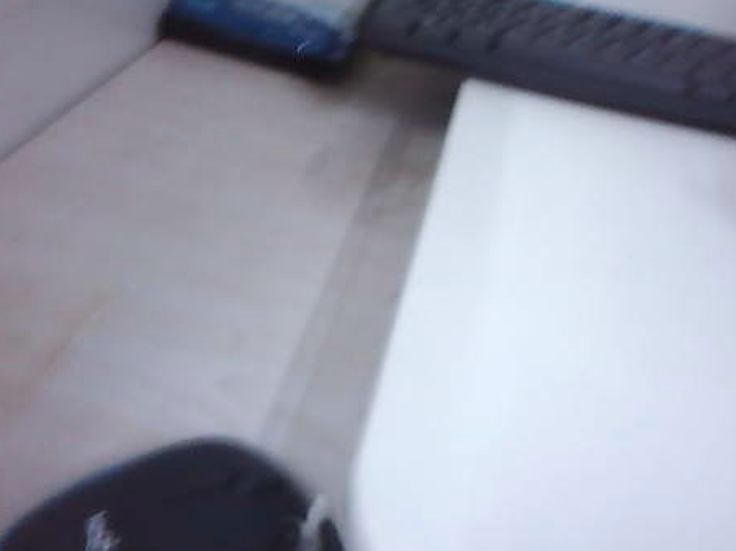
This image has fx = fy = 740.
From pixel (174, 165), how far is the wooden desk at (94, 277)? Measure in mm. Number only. 99
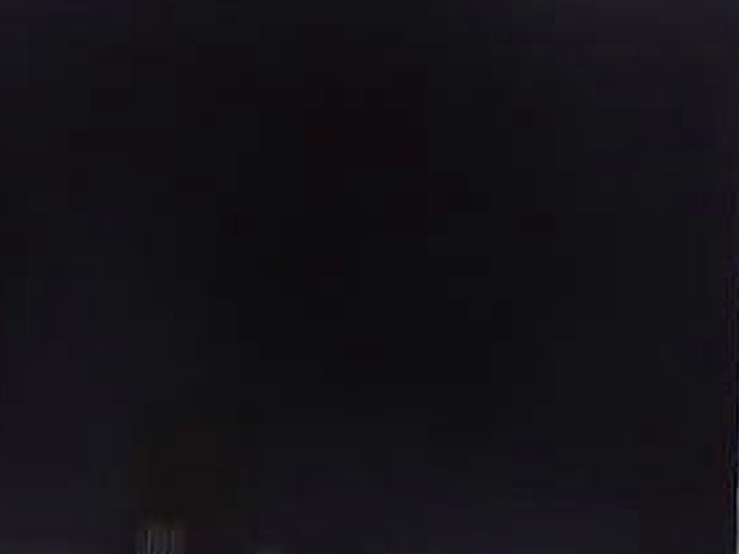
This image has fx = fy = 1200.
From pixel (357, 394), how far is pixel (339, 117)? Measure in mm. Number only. 129
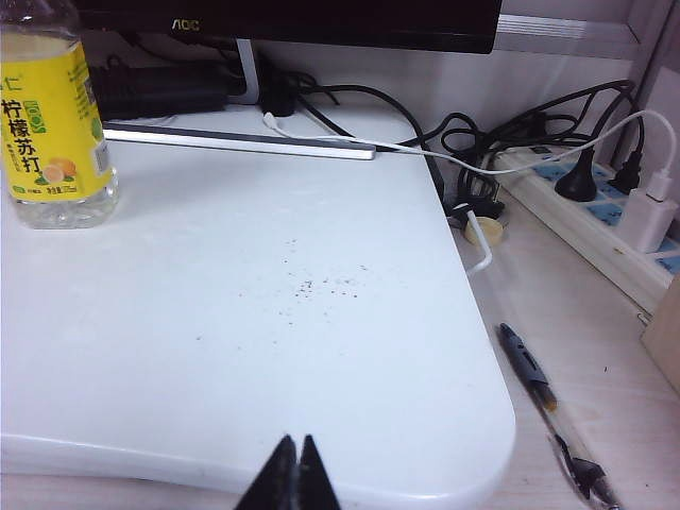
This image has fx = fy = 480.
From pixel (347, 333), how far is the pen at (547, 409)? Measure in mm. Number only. 128
